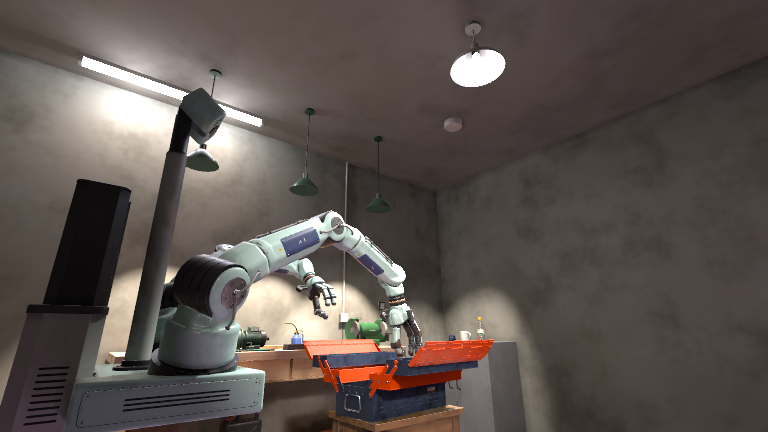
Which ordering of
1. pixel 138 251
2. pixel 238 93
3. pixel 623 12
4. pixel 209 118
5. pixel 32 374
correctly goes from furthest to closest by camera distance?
pixel 238 93
pixel 138 251
pixel 623 12
pixel 209 118
pixel 32 374

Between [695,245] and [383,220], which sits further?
[383,220]

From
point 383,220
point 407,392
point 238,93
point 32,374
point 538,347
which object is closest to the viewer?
point 32,374

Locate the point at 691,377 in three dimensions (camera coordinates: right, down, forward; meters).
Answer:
(2.026, 1.064, 2.365)

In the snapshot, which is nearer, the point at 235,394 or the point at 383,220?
the point at 235,394

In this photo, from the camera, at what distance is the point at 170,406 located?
0.66m

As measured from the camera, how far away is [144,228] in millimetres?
2507

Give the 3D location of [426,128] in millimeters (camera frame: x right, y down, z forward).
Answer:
(376, -774, 3177)

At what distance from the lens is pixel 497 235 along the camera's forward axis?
3753mm

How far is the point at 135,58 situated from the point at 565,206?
3.52 meters

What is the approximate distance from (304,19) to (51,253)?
206.9cm

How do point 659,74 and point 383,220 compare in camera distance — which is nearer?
point 659,74

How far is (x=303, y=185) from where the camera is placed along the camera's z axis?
259.8 centimetres

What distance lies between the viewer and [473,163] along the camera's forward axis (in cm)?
383.6

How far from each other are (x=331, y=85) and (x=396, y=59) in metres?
0.53

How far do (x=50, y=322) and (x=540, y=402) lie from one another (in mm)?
3425

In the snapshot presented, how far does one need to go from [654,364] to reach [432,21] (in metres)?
2.75

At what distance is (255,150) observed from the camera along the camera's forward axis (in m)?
3.18

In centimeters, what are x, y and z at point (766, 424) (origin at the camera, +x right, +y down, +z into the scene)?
(221.1, 120.5, 207.5)

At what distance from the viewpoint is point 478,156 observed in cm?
368.5

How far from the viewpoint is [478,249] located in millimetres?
3910

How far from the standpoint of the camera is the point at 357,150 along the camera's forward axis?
354.6 cm

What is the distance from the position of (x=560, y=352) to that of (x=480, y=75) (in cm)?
237.2
